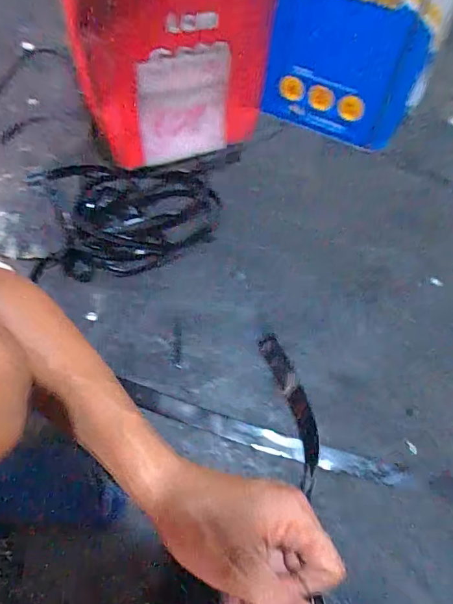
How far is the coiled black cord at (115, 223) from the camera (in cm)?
61.4
